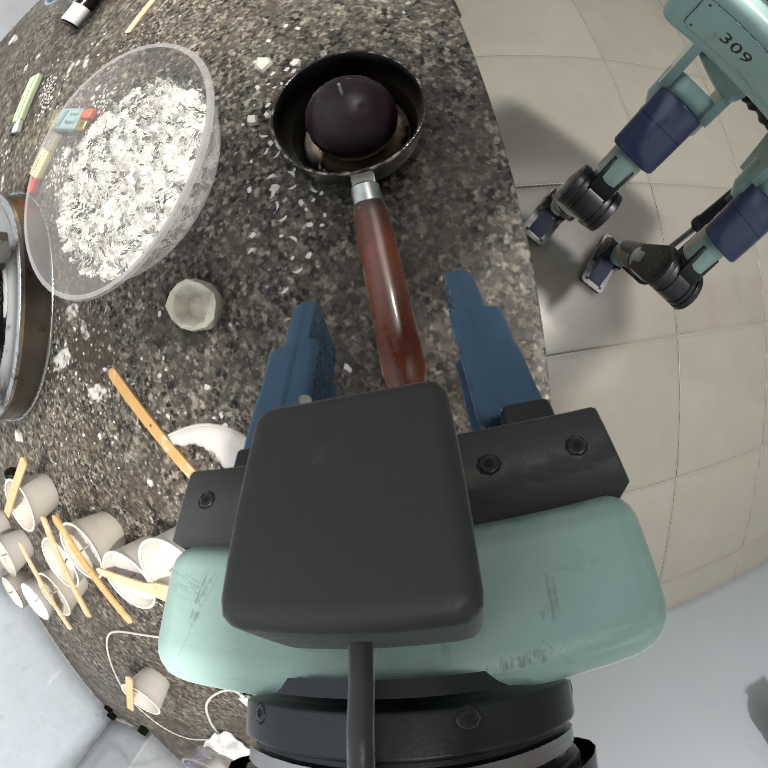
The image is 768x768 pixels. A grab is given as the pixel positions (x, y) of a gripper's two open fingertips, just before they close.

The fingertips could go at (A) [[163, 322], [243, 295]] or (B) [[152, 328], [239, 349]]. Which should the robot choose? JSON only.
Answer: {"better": "A", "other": "slips"}

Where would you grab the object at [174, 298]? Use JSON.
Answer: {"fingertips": [[197, 346], [203, 263]]}

